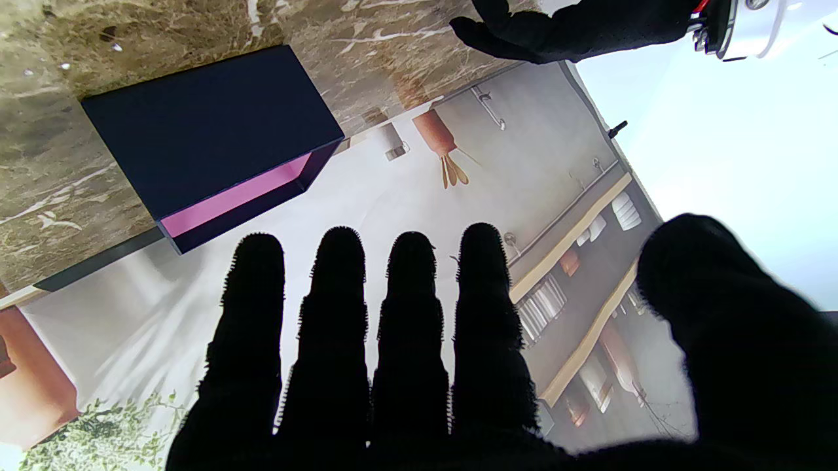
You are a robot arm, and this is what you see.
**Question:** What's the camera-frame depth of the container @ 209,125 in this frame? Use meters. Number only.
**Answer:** 0.209

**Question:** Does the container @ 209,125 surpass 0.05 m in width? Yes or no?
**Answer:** yes

